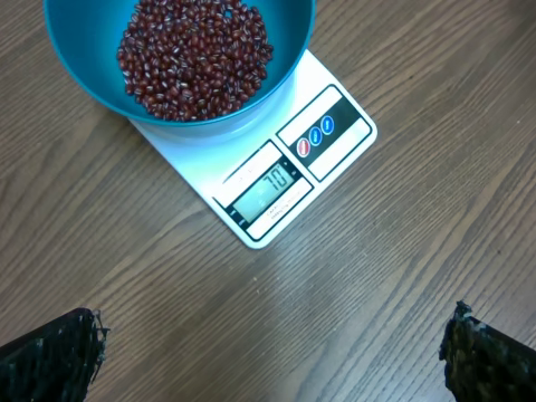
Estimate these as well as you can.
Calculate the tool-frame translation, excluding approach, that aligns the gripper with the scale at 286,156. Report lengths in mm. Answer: Go 9mm right and 27mm down.
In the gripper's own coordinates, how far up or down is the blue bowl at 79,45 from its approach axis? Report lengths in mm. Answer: It's 61mm up in the gripper's frame.
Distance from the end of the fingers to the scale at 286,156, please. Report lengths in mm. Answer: Close to 219mm.
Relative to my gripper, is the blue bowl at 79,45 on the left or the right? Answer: Hmm, left.
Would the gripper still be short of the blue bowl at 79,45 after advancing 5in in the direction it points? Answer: Yes
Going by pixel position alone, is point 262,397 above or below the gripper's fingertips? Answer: In the photo, point 262,397 is below the gripper's fingertips.
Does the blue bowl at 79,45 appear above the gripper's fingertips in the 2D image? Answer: Yes.
